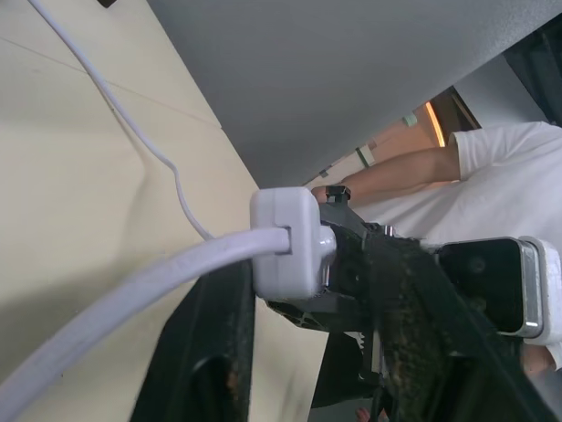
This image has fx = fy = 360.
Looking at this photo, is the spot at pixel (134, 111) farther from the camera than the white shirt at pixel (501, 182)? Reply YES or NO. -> NO
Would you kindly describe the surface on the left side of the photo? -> It is a flat, pale cream-coloured surface with a thin line running across it.
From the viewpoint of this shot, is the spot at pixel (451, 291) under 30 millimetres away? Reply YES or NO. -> NO
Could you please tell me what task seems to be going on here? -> Handling a white cable
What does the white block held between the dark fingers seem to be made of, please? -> It seems to be made of smooth, glossy plastic.
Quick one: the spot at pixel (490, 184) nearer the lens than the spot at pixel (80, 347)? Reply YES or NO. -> NO
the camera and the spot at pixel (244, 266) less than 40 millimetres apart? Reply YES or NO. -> NO
